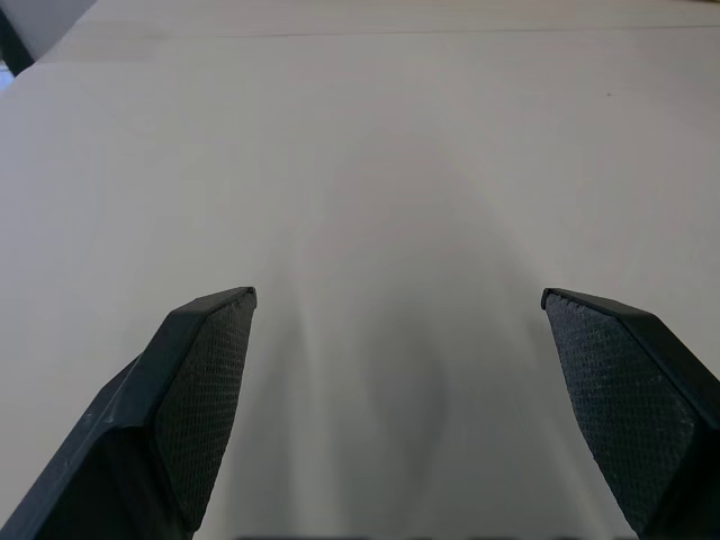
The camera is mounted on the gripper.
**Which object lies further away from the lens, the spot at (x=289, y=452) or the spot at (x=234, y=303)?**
The spot at (x=289, y=452).

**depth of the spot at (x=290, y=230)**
166 millimeters.

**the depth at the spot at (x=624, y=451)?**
71 millimeters.

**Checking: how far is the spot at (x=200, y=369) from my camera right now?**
71 millimeters.

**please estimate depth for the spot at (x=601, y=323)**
79 millimeters.

